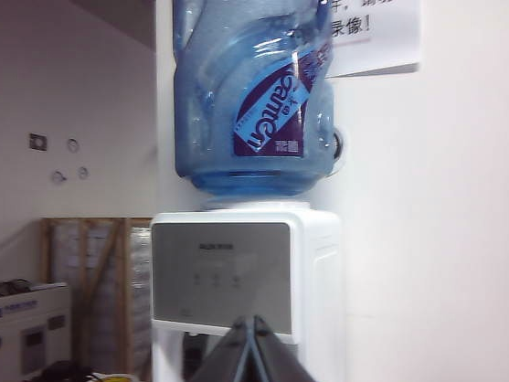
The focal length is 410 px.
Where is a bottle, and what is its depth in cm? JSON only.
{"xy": [253, 100], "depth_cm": 60.3}
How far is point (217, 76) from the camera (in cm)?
61.3
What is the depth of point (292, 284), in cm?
55.3
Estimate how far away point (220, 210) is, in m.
0.649
